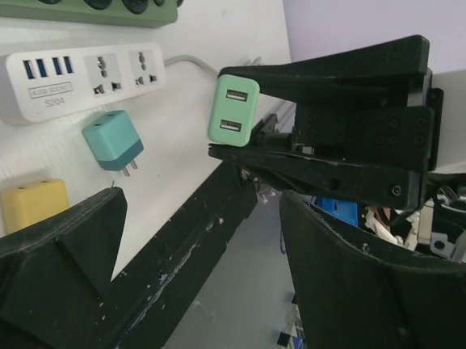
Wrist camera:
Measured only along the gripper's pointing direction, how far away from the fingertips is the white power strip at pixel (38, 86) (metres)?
0.095 m.

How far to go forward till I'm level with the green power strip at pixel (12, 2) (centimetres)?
12.8 cm forward.

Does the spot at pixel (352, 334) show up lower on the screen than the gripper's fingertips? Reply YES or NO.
YES.

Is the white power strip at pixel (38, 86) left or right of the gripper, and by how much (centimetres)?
My estimate is 11.9 cm left.

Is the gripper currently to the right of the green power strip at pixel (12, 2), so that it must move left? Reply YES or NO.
YES

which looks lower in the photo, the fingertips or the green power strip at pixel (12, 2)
The fingertips are lower in the photo.

